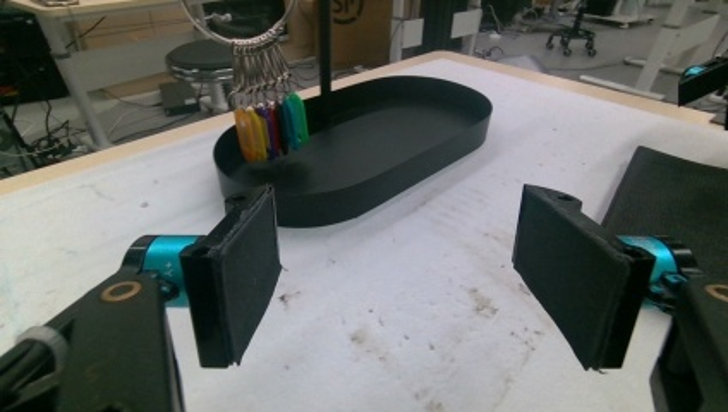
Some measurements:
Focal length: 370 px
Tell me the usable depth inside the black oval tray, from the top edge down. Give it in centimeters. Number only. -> 2.8
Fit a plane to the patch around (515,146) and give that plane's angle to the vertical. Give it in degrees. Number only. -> 90
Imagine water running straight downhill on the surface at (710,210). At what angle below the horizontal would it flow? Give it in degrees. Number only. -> 0
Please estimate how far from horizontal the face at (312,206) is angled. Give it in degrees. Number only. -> 89
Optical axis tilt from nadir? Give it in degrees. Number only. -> 53
